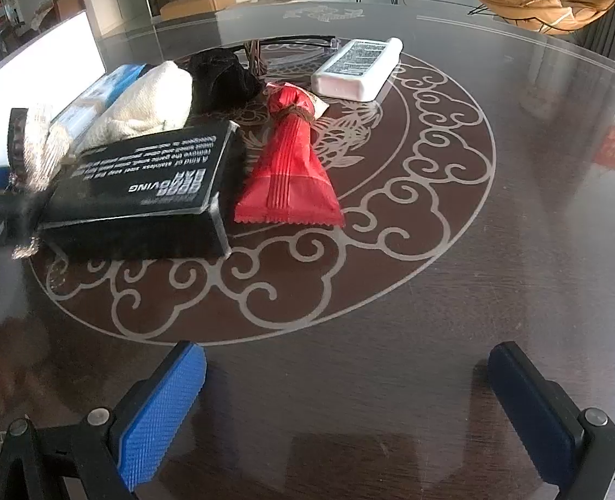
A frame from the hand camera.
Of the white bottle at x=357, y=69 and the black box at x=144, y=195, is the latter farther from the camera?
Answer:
no
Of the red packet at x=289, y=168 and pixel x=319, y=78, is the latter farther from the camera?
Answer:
yes
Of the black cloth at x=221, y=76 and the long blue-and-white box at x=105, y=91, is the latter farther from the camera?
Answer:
yes
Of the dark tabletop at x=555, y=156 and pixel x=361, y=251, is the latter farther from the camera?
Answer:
no
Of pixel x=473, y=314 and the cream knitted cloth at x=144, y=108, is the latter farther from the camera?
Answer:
yes
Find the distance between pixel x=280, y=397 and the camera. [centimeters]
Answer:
11.0
